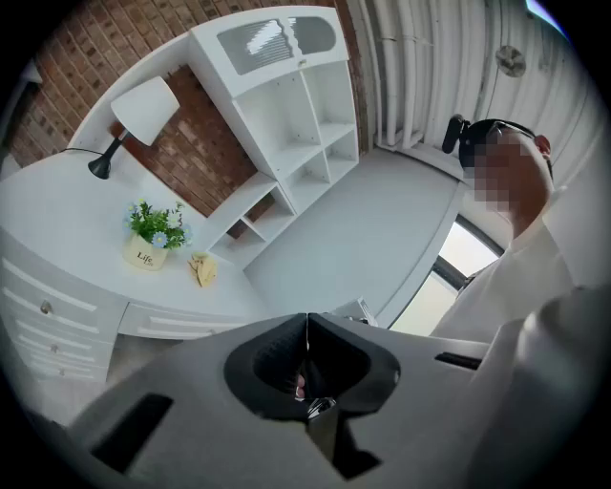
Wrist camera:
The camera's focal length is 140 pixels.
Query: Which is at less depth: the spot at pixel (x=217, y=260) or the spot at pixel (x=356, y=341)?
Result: the spot at pixel (x=356, y=341)
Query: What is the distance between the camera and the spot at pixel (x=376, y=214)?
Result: about 1.096 m
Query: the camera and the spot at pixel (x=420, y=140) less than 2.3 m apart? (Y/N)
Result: Y
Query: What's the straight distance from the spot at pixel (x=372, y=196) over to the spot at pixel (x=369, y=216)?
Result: about 0.226 m
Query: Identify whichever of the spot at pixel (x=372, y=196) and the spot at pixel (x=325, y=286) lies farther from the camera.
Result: the spot at pixel (x=372, y=196)
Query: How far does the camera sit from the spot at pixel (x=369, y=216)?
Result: about 1.104 m
